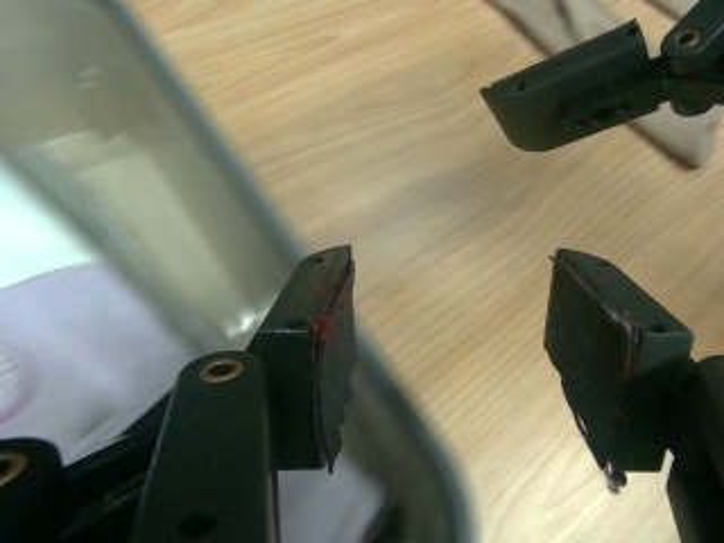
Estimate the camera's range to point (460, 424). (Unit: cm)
About 21.9 centimeters.
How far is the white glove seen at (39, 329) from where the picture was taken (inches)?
Its depth is about 6.1 inches.
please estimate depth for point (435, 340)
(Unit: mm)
I'd estimate 237 millimeters.
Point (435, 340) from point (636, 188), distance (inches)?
About 6.9 inches apart.
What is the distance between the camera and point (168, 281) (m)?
0.231 meters, roughly.
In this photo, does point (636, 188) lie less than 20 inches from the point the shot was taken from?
Yes.
